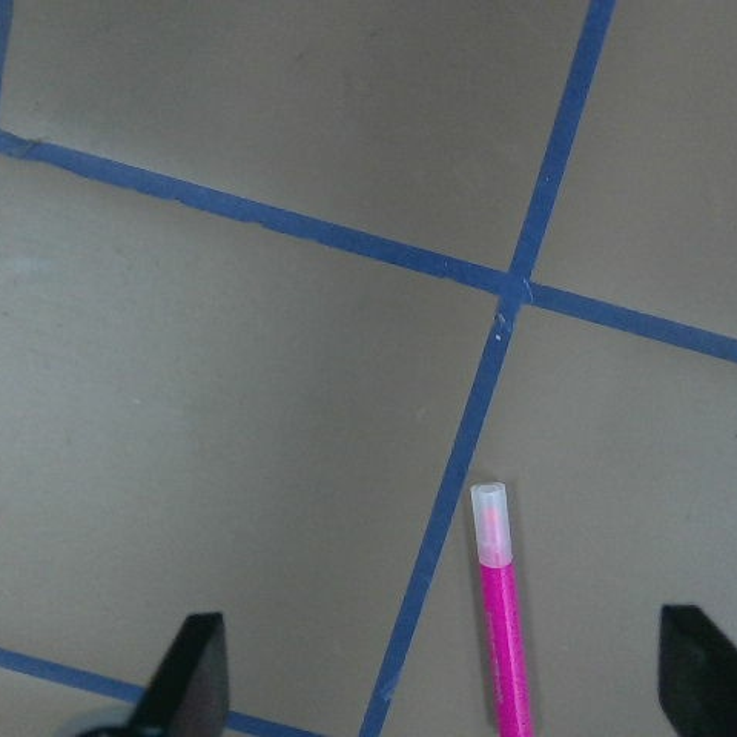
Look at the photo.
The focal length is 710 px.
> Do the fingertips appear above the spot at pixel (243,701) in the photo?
Yes.
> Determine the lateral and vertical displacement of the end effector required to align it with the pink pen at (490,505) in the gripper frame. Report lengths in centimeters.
Go 3.4 cm right and 2.0 cm down.
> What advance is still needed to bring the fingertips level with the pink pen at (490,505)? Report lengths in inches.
About 6.1 in along the axis.
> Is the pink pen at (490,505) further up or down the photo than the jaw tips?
In the photo, the pink pen at (490,505) appears further up.
